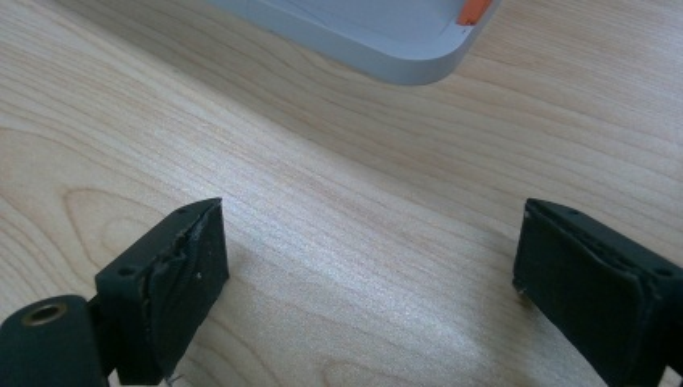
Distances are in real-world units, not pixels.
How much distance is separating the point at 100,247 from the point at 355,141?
86mm

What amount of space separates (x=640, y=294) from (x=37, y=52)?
0.688ft

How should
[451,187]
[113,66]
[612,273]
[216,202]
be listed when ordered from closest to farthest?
[612,273] → [216,202] → [451,187] → [113,66]

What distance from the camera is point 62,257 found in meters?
0.103

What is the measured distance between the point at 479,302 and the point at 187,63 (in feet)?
0.450

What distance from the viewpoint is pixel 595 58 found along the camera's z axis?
0.463ft

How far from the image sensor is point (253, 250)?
0.338 ft

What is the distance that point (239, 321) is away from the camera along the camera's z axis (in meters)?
0.094

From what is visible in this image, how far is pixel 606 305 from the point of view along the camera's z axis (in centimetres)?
6.2

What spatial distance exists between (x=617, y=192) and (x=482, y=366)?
0.073m

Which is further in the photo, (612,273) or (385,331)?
(385,331)

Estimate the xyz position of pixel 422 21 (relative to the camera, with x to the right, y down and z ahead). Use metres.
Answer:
(0.032, -0.068, 0.138)

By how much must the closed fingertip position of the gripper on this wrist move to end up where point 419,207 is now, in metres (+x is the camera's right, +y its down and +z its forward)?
(0.016, -0.002, -0.003)

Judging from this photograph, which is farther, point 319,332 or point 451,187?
point 451,187

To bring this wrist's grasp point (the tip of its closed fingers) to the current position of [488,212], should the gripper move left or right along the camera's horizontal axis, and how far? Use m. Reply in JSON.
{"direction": "right", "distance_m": 0.037}

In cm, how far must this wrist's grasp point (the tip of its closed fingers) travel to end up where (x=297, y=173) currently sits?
2.7

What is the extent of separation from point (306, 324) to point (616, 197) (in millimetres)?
104

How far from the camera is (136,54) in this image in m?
0.144

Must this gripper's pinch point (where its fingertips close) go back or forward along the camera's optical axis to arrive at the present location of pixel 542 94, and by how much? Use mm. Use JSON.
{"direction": "forward", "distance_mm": 20}

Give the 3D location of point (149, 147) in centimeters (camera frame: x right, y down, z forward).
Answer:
(-6.7, -1.6, 12.1)

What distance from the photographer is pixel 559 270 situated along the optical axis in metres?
0.072

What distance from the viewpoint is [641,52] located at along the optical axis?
0.143 metres

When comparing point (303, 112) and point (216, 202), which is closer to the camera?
point (216, 202)

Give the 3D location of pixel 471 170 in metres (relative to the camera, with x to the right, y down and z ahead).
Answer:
(0.043, -0.008, 0.116)

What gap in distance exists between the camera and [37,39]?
14.9cm

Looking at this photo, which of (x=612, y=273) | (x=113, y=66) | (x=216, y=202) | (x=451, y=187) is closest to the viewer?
(x=612, y=273)

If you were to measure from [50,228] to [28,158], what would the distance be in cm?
3.1
